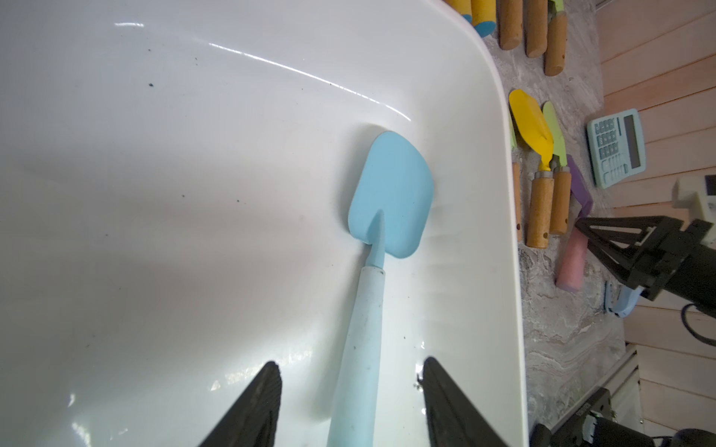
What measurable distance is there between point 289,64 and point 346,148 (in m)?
0.06

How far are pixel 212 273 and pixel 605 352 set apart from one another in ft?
2.06

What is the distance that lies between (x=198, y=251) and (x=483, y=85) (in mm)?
196

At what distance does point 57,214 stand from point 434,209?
211mm

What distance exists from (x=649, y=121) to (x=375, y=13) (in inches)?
27.51

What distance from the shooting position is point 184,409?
12.3 centimetres

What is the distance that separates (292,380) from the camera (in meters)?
0.15

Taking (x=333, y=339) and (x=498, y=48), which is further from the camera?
(x=498, y=48)

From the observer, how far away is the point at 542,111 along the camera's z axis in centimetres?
35.7

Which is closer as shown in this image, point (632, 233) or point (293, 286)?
point (293, 286)

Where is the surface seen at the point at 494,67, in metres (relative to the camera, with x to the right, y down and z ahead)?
(0.091, -0.096, 0.160)

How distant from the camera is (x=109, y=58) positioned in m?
0.11

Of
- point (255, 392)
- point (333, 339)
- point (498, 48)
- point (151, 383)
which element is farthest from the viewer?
point (498, 48)

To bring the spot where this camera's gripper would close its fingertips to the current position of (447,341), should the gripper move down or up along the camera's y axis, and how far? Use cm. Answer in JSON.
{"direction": "down", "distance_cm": 3.1}

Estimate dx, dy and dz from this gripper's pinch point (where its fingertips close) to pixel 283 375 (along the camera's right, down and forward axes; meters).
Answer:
(-0.040, 0.031, 0.053)

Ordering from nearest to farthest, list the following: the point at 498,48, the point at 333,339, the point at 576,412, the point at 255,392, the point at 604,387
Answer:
the point at 255,392
the point at 333,339
the point at 498,48
the point at 576,412
the point at 604,387

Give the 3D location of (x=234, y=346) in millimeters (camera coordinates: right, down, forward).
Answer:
(-63, 60, 136)

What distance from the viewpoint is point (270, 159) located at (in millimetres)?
150

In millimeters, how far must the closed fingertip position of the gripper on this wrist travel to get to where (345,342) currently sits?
77

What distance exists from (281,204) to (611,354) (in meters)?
0.64

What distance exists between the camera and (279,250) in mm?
150

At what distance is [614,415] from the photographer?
419 mm

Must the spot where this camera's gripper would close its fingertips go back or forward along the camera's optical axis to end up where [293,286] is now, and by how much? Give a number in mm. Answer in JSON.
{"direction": "forward", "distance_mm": 58}

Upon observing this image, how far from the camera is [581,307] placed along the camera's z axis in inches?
15.61

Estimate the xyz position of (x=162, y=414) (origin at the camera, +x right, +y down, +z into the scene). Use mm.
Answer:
(-89, 83, 118)

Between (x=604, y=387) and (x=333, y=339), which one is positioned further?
(x=604, y=387)

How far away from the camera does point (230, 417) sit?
68 mm
